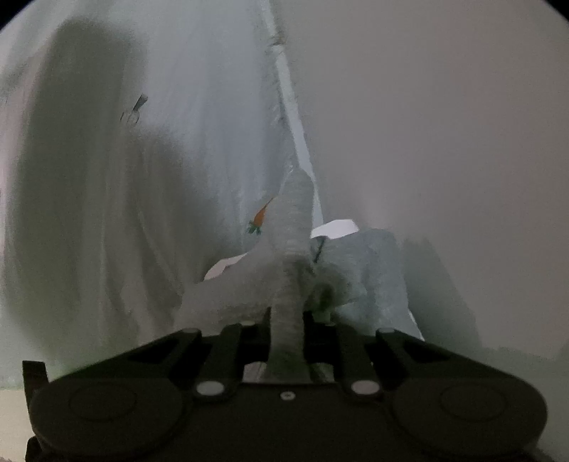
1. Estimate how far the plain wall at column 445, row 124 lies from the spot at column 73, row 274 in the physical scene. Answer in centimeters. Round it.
I get 49 centimeters.
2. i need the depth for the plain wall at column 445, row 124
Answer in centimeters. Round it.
The plain wall at column 445, row 124 sits about 18 centimeters away.
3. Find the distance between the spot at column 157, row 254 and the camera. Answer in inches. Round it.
The spot at column 157, row 254 sits about 13 inches away.
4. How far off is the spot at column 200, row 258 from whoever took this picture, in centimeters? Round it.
It's 35 centimeters away.
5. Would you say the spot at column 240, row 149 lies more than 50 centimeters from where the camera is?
no
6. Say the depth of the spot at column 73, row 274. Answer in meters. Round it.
It's roughly 0.30 meters from the lens.
